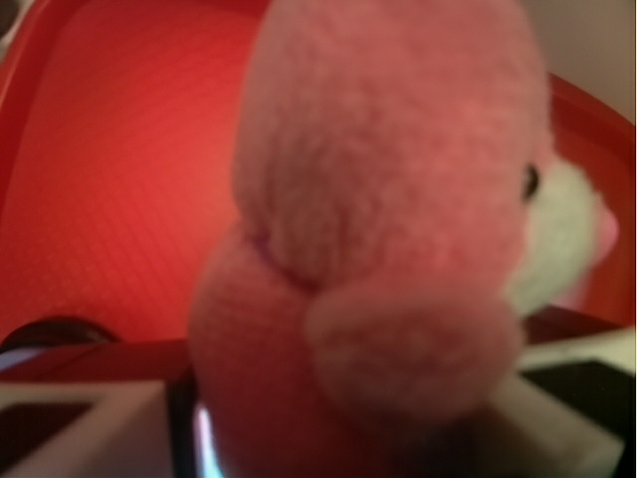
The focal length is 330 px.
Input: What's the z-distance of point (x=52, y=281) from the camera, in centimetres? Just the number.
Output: 16
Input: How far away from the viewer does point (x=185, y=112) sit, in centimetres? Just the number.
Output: 16
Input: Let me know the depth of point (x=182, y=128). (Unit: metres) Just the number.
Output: 0.16
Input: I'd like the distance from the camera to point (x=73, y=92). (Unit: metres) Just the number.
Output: 0.16
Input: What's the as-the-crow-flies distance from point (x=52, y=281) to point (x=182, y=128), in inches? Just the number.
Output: 4
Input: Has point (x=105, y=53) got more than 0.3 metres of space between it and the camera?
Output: no
